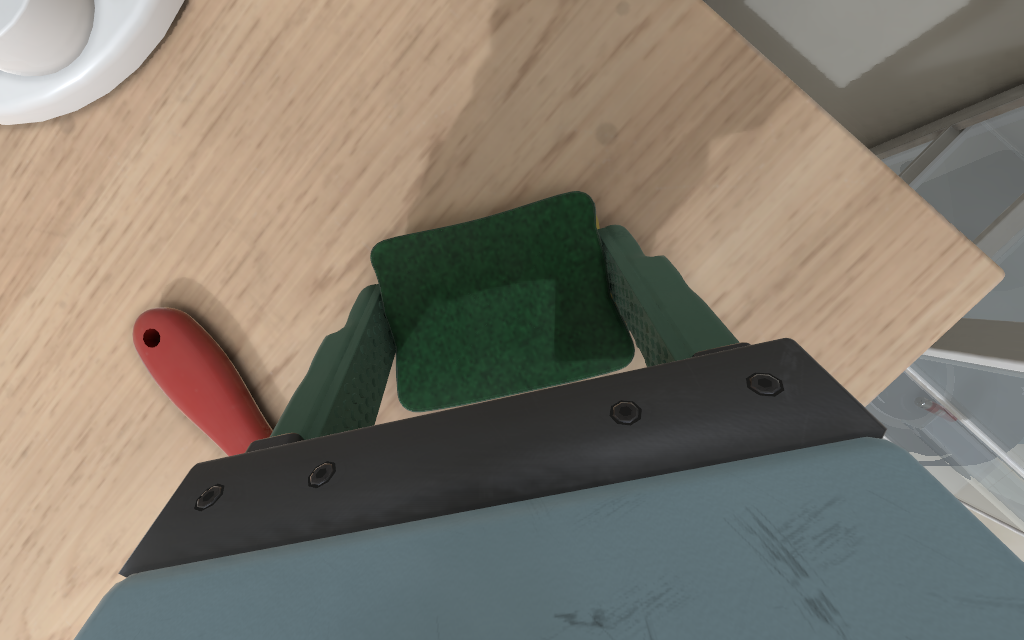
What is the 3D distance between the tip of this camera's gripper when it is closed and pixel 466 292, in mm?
16

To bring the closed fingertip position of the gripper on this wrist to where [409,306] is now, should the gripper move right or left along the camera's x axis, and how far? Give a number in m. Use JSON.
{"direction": "left", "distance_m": 0.030}

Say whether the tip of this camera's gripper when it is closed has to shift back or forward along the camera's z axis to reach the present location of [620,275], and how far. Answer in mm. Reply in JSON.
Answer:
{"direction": "back", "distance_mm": 34}

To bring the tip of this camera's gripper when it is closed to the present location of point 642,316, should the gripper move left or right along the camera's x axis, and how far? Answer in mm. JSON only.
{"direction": "right", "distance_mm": 41}

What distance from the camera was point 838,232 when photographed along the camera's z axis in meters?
0.158

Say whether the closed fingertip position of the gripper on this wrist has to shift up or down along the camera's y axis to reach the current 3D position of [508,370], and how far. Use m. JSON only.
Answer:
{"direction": "down", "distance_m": 0.035}

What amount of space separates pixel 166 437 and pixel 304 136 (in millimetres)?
161

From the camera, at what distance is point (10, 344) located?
193mm

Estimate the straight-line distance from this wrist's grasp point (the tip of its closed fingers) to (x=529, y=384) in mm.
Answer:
44

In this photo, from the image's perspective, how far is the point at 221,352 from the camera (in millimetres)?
178

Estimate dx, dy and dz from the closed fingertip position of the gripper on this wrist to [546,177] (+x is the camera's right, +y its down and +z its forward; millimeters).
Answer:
(22, -45, 14)

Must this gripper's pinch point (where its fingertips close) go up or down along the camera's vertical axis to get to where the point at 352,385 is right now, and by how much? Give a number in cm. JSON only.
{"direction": "down", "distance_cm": 3.5}

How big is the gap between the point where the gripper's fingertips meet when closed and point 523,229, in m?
0.024

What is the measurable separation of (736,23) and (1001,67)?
354 mm

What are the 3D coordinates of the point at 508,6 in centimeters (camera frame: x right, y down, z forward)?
(-0.1, -13.1, 16.1)

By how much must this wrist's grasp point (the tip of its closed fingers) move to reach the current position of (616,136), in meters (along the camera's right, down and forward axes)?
(0.051, -0.061, 0.010)

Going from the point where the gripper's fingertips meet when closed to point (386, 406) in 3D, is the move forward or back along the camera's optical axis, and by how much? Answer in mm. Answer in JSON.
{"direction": "forward", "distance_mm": 28}

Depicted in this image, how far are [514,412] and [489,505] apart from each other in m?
0.016

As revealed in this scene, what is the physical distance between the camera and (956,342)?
0.956 feet

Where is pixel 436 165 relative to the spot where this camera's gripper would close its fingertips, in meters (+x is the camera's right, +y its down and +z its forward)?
(-0.026, -0.051, 0.017)
